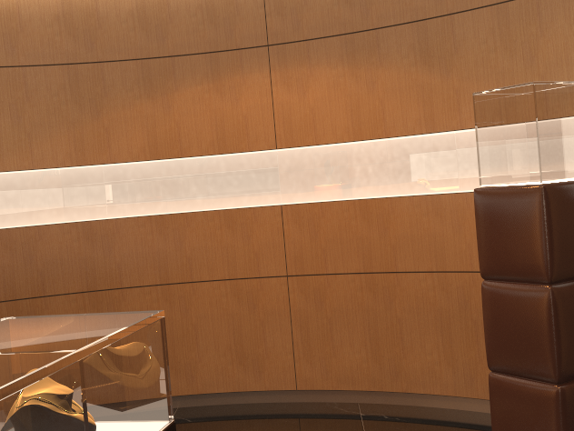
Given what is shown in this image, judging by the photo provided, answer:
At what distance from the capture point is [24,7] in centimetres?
570

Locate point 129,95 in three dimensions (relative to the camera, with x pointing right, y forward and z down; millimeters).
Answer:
(-1156, 5857, -883)

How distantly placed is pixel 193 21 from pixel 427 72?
5.74ft

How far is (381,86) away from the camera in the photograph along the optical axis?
18.0ft

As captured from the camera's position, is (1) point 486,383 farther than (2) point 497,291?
Yes

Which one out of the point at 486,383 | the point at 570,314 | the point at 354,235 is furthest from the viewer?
the point at 354,235

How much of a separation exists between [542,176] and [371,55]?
74.8 inches

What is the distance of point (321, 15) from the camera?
563cm

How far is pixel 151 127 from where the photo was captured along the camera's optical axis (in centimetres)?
588

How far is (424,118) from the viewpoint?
5355 mm

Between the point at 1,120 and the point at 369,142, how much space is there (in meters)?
2.61

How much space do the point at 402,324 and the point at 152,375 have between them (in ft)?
10.6

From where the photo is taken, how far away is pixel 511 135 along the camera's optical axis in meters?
4.09

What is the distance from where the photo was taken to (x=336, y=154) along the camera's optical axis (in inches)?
223

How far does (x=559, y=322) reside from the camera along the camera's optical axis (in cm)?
396

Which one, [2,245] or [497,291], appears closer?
[497,291]

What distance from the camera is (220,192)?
5.89 m

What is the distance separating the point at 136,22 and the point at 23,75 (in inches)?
35.6

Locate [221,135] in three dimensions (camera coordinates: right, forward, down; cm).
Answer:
(-48, 586, -59)

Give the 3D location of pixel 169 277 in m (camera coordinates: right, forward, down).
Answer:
(-0.87, 5.93, 0.46)

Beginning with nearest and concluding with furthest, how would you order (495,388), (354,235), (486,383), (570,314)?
(570,314) → (495,388) → (486,383) → (354,235)

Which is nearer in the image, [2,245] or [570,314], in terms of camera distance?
[570,314]

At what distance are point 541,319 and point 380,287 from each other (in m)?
1.72
